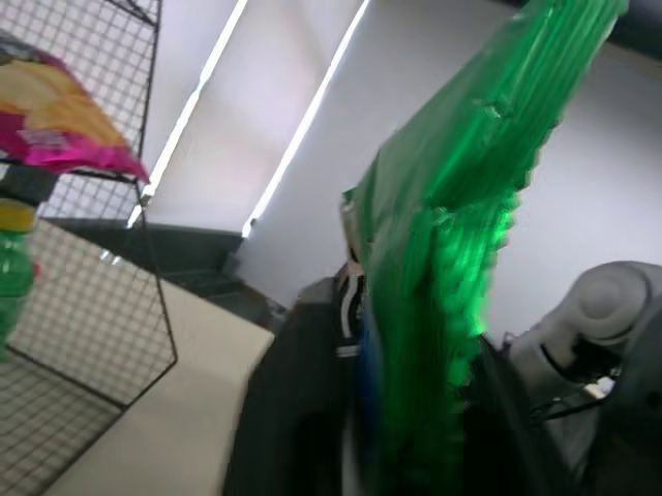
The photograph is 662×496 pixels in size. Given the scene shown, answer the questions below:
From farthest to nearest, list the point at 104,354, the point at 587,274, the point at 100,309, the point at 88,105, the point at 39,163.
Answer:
the point at 100,309 > the point at 104,354 > the point at 587,274 > the point at 88,105 > the point at 39,163

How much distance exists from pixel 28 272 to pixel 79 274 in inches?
12.88

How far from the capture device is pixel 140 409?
1.317ft

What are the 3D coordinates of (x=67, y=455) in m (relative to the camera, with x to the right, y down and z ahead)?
(-0.205, 0.160, 0.315)

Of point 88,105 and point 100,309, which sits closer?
point 88,105

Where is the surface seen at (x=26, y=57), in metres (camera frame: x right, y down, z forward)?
(-0.212, -0.135, 0.280)

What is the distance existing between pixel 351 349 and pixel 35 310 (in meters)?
0.526

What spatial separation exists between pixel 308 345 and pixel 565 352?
0.387 meters

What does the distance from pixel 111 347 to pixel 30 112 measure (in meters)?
0.308

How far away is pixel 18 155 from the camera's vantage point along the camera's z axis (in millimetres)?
231

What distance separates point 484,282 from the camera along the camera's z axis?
0.206 feet

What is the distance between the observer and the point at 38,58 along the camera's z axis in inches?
11.44

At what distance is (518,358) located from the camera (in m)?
0.414

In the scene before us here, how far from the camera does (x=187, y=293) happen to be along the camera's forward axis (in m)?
0.743

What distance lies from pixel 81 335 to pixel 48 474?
0.661 ft

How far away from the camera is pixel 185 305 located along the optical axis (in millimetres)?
692

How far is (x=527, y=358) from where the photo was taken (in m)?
0.406

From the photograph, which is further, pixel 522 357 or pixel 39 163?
pixel 522 357

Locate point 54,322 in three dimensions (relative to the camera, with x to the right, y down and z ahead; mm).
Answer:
(-316, 83, 461)

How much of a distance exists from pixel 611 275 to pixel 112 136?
1.385 feet

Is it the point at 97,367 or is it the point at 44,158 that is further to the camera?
the point at 97,367

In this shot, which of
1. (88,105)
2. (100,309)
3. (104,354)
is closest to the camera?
(88,105)

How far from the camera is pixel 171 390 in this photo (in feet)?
1.492
